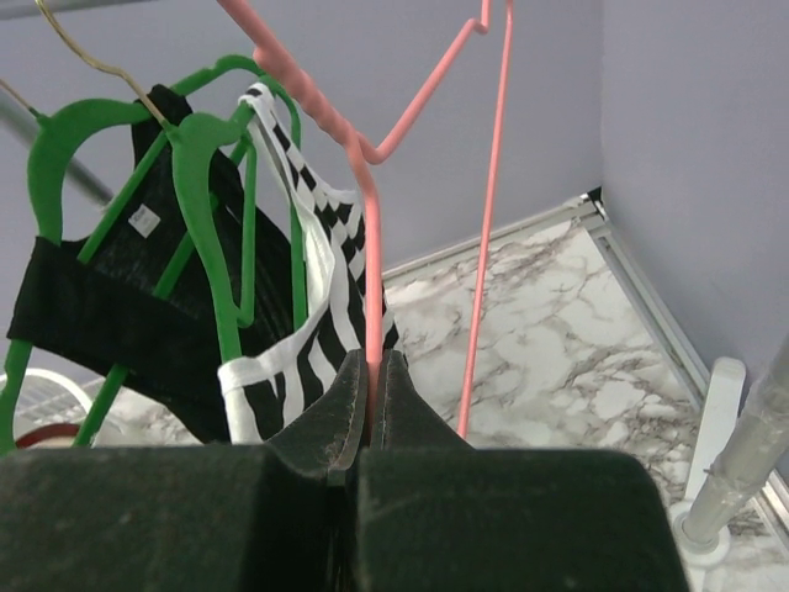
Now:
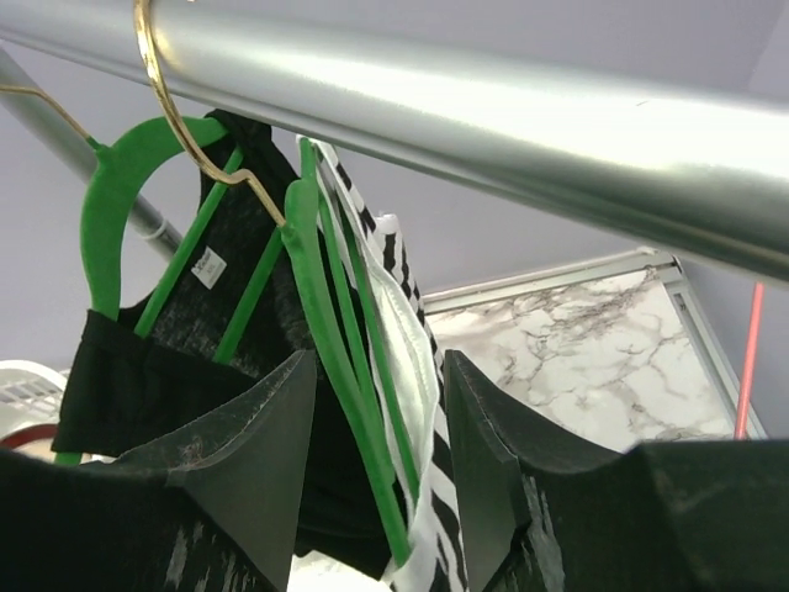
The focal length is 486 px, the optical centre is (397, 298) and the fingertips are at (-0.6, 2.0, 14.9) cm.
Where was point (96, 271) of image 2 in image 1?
[41, 206]
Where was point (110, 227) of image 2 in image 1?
[51, 173]
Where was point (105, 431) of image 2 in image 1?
[51, 327]
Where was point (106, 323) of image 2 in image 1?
[50, 246]
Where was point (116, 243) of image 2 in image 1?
[56, 186]
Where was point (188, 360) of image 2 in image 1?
[123, 286]
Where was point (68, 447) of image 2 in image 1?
[20, 336]
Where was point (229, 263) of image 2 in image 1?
[164, 220]
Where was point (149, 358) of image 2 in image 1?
[88, 279]
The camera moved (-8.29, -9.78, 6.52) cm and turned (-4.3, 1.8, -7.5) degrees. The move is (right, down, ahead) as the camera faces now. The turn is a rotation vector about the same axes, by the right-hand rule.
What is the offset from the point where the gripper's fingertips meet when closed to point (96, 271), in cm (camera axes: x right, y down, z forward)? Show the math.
Same point in image 1: (41, 206)
Lens distortion: small
With the camera's turn undone = (41, 206) rotated by (4.3, -1.8, 7.5) degrees = (27, 116)
Disparity in y = 116 - 271 = -155 px
Pixels from centre = 116 - 298 = -182 px
Depth = (focal length * move down - pixels from centre * move ahead) / disparity = (486 * (-9.78) - (-182) * 6.52) / (-155) = (-4753.08 - (-1186.64)) / (-155) = -3566.44 / (-155) = 23.0 cm
Right of the camera ~ -14.4 cm
Down from the camera ~ -1.3 cm
From the fingertips = (right, down, depth) - fingertips = (-14.4, -1.3, 23.0) - (-0.6, 2.0, 14.9) = (-13.8, -3.3, 8.1) cm
Between the fingers? no
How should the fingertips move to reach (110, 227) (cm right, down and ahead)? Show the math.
Same point in image 1: (51, 173)
Lens distortion: small
With the camera's turn undone = (51, 173) rotated by (4.3, -1.8, 7.5) degrees = (41, 82)
Disparity in y = 82 - 227 = -145 px
Pixels from centre = 82 - 298 = -216 px
Depth = (focal length * move down - pixels from centre * move ahead) / disparity = (486 * (-9.78) - (-216) * 6.52) / (-145) = (-4753.08 - (-1408.32)) / (-145) = -3344.76 / (-145) = 23.1 cm
Right of the camera ~ -13.9 cm
Down from the camera ~ -3.4 cm
From the fingertips = (right, down, depth) - fingertips = (-13.9, -3.4, 23.1) - (-0.6, 2.0, 14.9) = (-13.3, -5.4, 8.2) cm
Between the fingers? no
